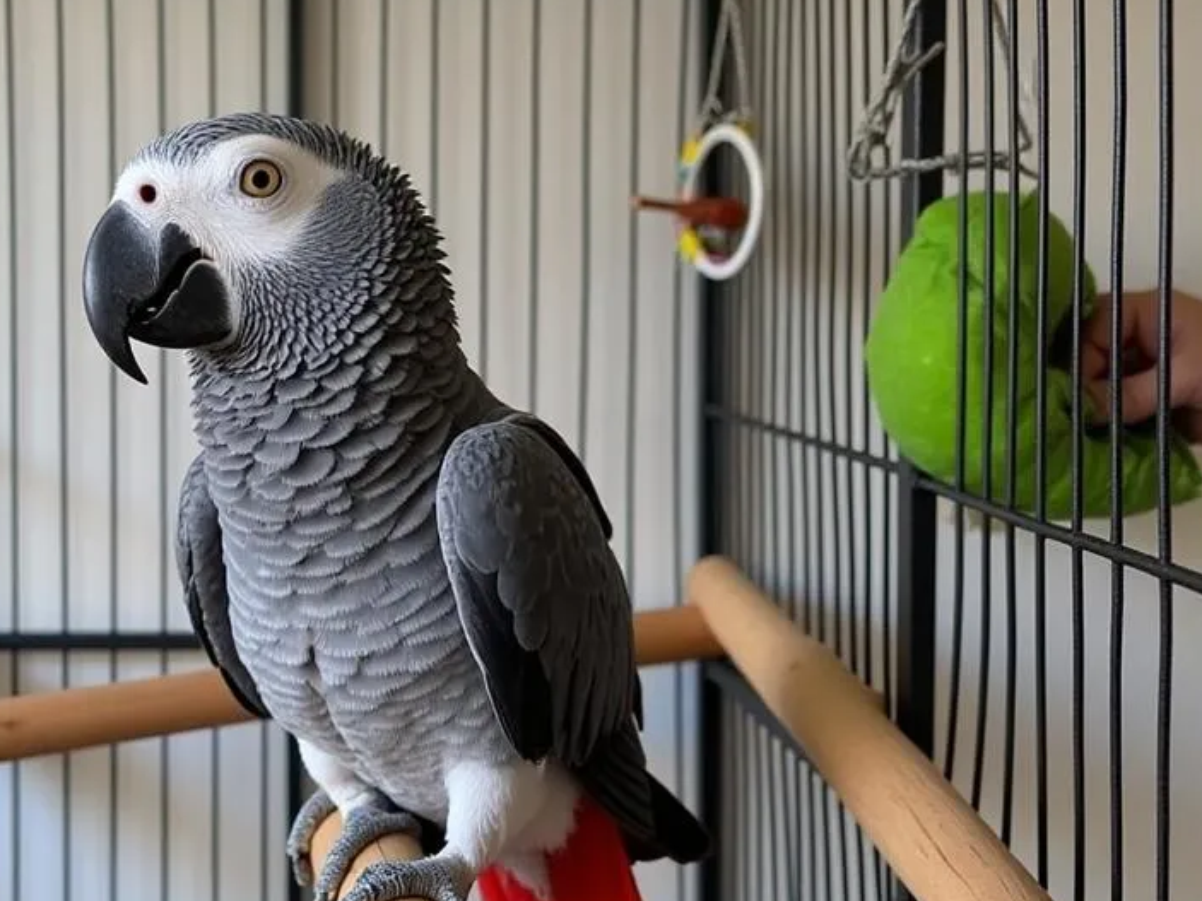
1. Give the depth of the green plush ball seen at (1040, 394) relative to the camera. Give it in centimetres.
97.9 cm
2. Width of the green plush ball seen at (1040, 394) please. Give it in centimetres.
12.9 cm
